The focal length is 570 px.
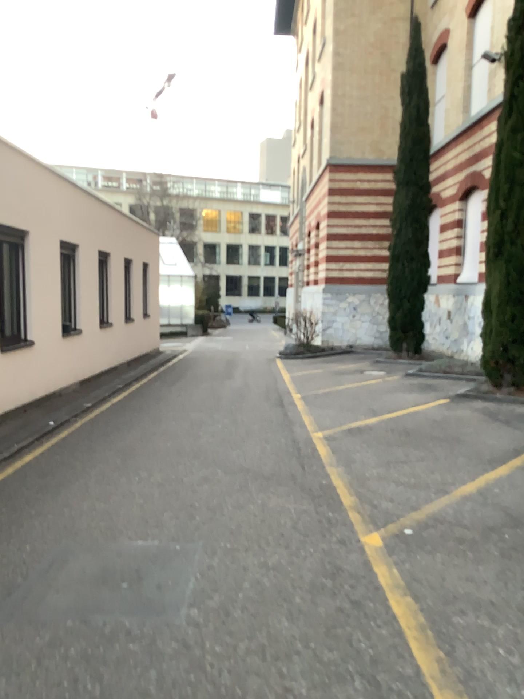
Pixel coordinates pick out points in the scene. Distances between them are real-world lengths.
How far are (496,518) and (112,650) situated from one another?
2.90 metres

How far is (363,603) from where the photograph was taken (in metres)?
3.12

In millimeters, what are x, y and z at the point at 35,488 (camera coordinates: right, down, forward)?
(-1915, 1248, 4859)

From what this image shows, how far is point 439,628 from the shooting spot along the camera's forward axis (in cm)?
288

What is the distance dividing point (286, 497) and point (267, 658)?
2.10m

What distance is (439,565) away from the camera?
3561mm

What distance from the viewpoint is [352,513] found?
4.36m

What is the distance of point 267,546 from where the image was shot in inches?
153

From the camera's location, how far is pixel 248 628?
2.91m

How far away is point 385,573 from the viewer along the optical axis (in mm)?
3451

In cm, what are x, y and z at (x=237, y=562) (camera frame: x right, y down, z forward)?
(-15, 141, 364)

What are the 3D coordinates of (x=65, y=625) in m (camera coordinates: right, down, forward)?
(-1.00, 1.44, 2.92)

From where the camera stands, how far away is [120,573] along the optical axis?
3.49 metres

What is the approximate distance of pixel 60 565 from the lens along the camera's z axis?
3.60m
